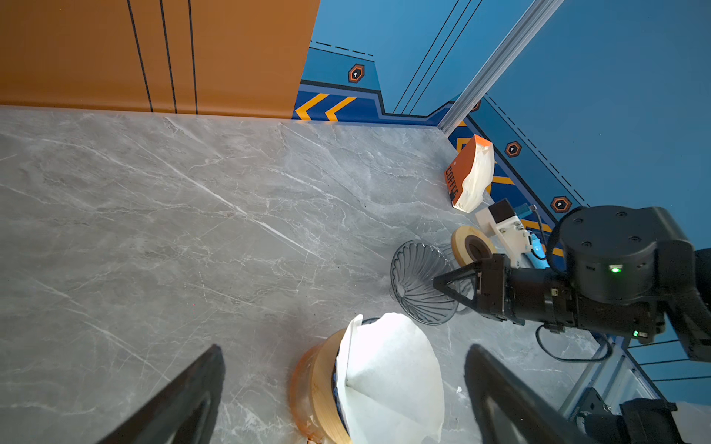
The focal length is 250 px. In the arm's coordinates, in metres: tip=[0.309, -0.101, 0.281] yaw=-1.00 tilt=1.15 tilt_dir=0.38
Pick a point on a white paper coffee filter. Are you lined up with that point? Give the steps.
White paper coffee filter: pixel (387, 376)
Going straight down, the gripper lands at: (257, 400)
Error right in the picture ≈ 0.108 m
Error up in the picture ≈ 0.014 m
Picture right, in the arm's axes = (cos(yaw), sin(yaw)) = (cos(-1.00), sin(-1.00)) = (0.540, -0.841)
Picture up, in the arm's axes = (-sin(yaw), cos(yaw)) = (0.841, 0.540)
Move = error right × picture right + error up × picture up = 0.108 × (0.540, -0.841) + 0.014 × (0.841, 0.540) = (0.070, -0.083) m
New position = tip + move = (0.309, -0.101) + (0.070, -0.083) = (0.379, -0.184) m
Distance to move = √(0.070² + (-0.083)²) = 0.109 m
Lined up (within 0.02 m)? 0.109 ≥ 0.02, so no
